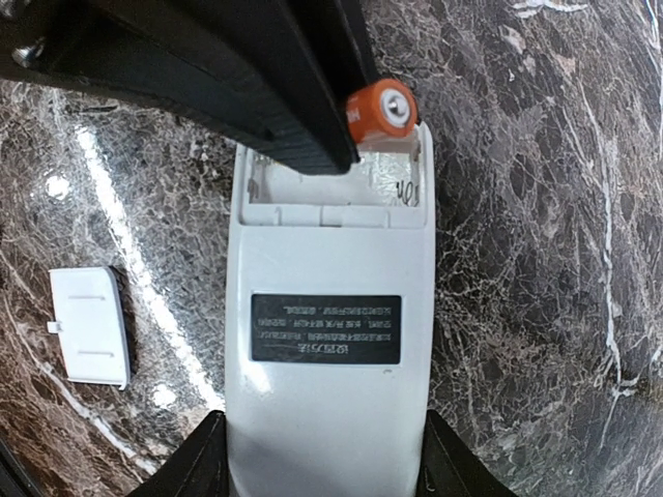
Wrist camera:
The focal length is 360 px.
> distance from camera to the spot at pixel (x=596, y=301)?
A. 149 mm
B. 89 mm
A. 149 mm
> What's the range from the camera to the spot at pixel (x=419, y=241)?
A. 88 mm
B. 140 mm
A. 88 mm
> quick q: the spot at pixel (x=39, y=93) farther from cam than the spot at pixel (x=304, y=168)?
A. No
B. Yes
B. Yes
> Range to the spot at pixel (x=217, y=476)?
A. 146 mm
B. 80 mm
B. 80 mm
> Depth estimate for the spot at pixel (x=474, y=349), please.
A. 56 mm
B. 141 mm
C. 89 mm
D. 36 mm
B. 141 mm
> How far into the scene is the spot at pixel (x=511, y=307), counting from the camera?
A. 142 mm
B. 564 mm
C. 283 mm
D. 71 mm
A. 142 mm
